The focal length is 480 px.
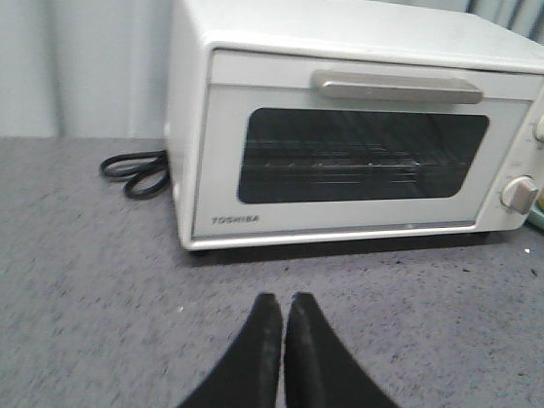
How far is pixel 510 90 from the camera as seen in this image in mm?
398

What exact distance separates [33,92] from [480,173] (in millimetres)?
484

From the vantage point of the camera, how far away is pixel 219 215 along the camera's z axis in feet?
1.29

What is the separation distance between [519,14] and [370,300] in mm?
531

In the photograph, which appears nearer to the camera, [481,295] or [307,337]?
[307,337]

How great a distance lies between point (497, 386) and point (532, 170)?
209 mm

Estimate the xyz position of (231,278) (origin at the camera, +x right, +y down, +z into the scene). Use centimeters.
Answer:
(-3.5, 6.5, 42.3)

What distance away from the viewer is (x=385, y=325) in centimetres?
40.3

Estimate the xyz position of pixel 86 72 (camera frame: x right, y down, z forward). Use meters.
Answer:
(-0.212, -0.151, 0.557)

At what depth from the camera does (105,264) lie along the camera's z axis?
0.42m

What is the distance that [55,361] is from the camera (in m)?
0.33

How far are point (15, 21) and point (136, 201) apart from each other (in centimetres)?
22.5

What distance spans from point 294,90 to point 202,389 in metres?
0.30

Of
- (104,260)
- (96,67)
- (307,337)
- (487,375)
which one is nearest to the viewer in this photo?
(307,337)

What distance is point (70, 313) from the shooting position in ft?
1.21

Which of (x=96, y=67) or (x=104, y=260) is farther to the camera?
(x=96, y=67)

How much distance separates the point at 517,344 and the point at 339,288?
15.6 cm

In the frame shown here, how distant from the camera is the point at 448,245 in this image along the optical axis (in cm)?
51.2

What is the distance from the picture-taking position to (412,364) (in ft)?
1.23

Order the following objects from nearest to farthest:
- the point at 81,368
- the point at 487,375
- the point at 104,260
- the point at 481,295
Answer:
1. the point at 81,368
2. the point at 487,375
3. the point at 104,260
4. the point at 481,295

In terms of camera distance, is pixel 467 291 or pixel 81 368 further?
pixel 467 291

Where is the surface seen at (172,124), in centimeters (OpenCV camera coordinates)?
(-10.0, -8.0, 48.2)

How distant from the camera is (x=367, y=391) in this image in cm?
7.3
